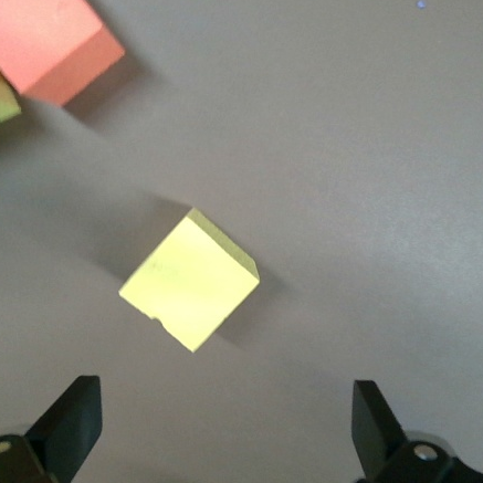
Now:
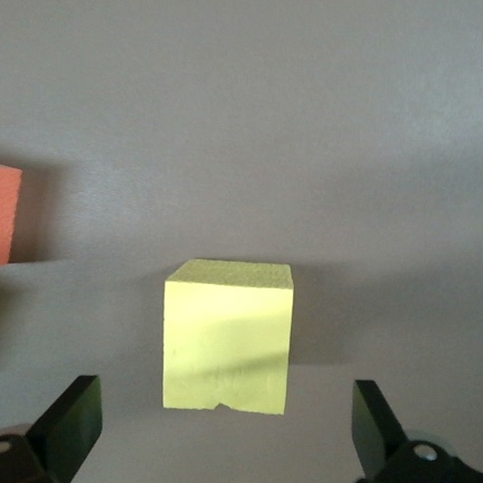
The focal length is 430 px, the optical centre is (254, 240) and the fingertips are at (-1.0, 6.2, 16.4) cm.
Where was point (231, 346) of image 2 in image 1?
[194, 287]
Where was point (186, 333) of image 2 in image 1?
[173, 258]
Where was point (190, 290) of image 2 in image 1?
[197, 233]
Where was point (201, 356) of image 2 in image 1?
[170, 280]
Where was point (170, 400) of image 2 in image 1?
[126, 292]
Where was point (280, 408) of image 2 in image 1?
[193, 347]
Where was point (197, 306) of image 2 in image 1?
[193, 246]
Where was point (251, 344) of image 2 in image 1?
[208, 295]
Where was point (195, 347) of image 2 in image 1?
[170, 271]
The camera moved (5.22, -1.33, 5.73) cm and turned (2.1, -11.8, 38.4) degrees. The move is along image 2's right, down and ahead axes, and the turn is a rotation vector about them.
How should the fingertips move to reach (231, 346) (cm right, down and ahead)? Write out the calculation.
Match in image 1: (194, 287)
Lens distortion: small
With the camera's turn undone = (194, 287) rotated by (-2.1, 11.8, -38.4) degrees = (324, 300)
Disparity in x = 324 - 231 = 93 px
Pixels from centre = 324 - 254 = 70 px
Depth = (focal length * move right - pixels from centre * move ahead) / disparity = (430 * 5.22 - 70 * 5.73) / 93 = (2244.6 - 401.1) / 93 = 1843.5 / 93 = 19.8 cm
Right of the camera = (x - centre x) * depth / focal length = (231 - 254) * 19.8 / 430 = -1.1 cm
Down from the camera = (y - centre y) * depth / focal length = (346 - 240) * 19.8 / 430 = 4.9 cm
From the fingertips = (right, down, depth) - fingertips = (-1.1, 4.9, 19.8) - (-1.0, 6.2, 16.4) = (-0.1, -1.3, 3.4) cm
Between the fingers? no
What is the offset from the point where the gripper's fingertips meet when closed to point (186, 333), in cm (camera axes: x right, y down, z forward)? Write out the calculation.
Match in image 1: (173, 258)
Lens distortion: small
With the camera's turn undone = (173, 258) rotated by (-2.1, 11.8, -38.4) degrees = (289, 290)
Disparity in x = 289 - 186 = 103 px
Pixels from centre = 289 - 254 = 35 px
Depth = (focal length * move right - pixels from centre * move ahead) / disparity = (430 * 5.22 - 35 * 5.73) / 103 = (2244.6 - 200.55) / 103 = 2044.05 / 103 = 19.8 cm
Right of the camera = (x - centre x) * depth / focal length = (186 - 254) * 19.8 / 430 = -3.1 cm
Down from the camera = (y - centre y) * depth / focal length = (333 - 240) * 19.8 / 430 = 4.3 cm
From the fingertips = (right, down, depth) - fingertips = (-3.1, 4.3, 19.8) - (-1.0, 6.2, 16.4) = (-2.1, -1.9, 3.4) cm
Between the fingers? no
